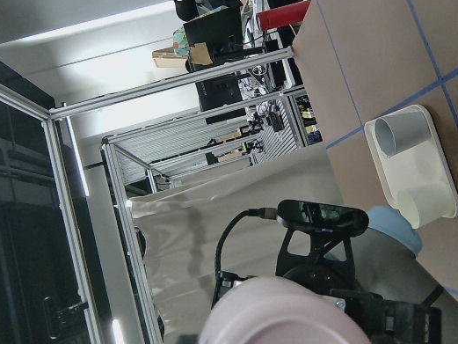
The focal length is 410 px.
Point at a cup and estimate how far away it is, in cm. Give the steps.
Pixel: (400, 132)
Endpoints: (377, 139), (426, 123)
Size in the image = sqrt((426 - 377)^2 + (139 - 123)^2) = 52 px
Actual size ≈ 9.4 cm
Distance from the camera = focal length * actual size / size in the image = 410 * 9.4 / 52 = 74.1 cm
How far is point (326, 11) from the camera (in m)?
1.11
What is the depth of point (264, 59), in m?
1.51
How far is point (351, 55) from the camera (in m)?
1.03
